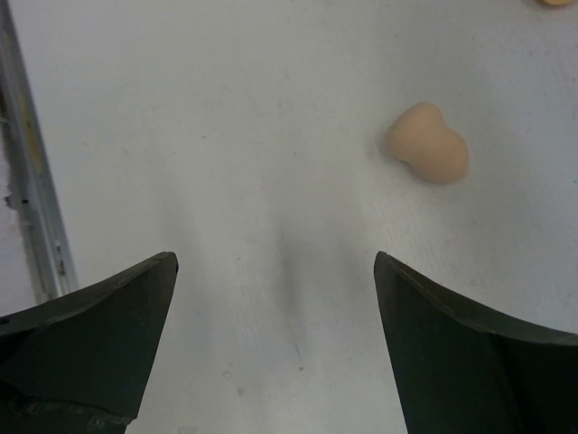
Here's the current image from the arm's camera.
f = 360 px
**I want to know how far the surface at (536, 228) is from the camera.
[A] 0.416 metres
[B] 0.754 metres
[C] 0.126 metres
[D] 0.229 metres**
D

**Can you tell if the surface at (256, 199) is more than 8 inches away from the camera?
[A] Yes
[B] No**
A

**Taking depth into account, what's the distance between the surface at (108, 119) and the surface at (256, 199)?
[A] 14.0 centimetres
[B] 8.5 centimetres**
A

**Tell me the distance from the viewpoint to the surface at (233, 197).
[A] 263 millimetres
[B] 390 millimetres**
A

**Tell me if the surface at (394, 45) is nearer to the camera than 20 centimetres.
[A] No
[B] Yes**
A

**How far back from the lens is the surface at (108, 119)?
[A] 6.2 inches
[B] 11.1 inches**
B

